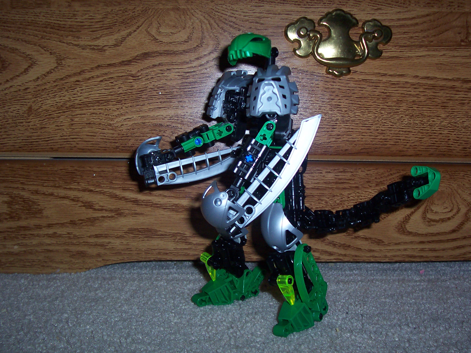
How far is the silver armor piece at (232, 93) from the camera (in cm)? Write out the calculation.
Opposite edges: (238, 70), (225, 121)
Actual span ≈ 4.0 cm
Apparent span = √((238 − 225)² + (121 − 70)²) = 53 px
Focal length ≈ 500 px
Depth = focal length × actual span / apparent span = 500 × 4.0 / 53 = 37.7 cm
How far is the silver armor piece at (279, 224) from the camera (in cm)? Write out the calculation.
Opposite edges: (265, 210), (294, 249)
Actual span ≈ 3.3 cm
Apparent span = √((294 − 265)² + (249 − 210)²) = 49 px
Depth = focal length × actual span / apparent span = 500 × 3.3 / 49 = 33.7 cm
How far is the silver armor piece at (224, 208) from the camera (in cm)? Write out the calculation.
Opposite edges: (203, 193), (245, 235)
Actual span ≈ 3.8 cm
Apparent span = √((245 − 203)² + (235 − 193)²) = 59 px
Depth = focal length × actual span / apparent span = 500 × 3.8 / 59 = 32.2 cm
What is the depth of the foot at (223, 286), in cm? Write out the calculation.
Opposite edges: (192, 296), (259, 291)
Actual span ≈ 5.0 cm
Apparent span = √((259 − 192)² + (296 − 291)²) = 67 px
Depth = focal length × actual span / apparent span = 500 × 5.0 / 67 = 37.3 cm
